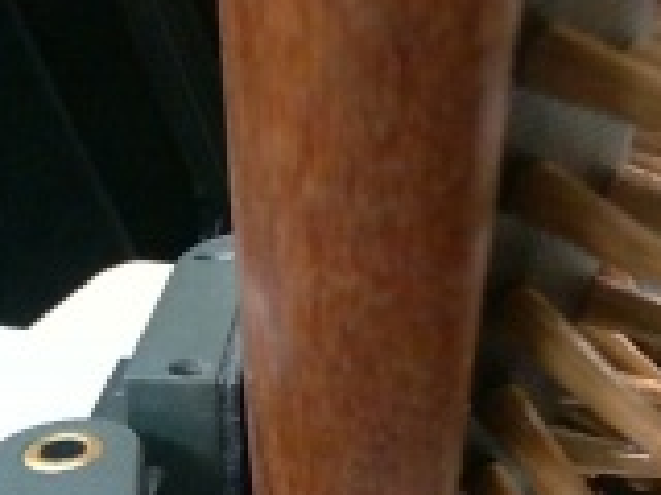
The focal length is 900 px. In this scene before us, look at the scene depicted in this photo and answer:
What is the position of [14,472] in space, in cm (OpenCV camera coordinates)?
(-2.5, 1.8, 7.2)

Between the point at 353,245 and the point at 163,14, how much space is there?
1.309 metres

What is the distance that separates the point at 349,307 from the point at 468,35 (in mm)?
19

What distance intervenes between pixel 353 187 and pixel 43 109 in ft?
4.233

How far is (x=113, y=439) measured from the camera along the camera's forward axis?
0.076 m

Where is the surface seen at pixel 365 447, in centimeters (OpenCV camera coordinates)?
(0.3, 1.5, 6.5)

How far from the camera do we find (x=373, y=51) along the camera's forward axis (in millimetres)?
51

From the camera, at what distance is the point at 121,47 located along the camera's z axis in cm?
134.8

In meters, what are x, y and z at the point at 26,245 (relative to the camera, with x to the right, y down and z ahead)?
(-0.421, -0.001, 1.269)

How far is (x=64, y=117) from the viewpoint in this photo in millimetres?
1293

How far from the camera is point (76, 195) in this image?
4.327 feet

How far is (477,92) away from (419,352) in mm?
18

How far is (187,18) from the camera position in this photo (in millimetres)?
1334

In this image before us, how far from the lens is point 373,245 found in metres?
0.057

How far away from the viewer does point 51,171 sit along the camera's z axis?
4.222 ft

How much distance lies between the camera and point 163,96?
54.56 inches
